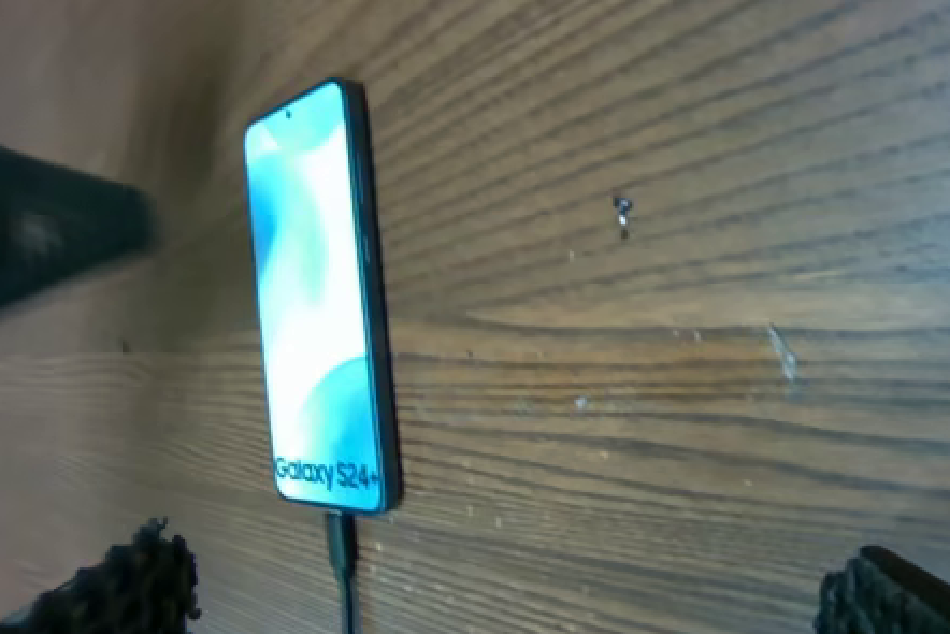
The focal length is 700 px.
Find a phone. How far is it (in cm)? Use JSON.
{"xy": [308, 164], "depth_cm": 26.4}
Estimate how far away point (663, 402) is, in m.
0.182
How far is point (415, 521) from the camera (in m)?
0.248
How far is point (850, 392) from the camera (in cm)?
15.2
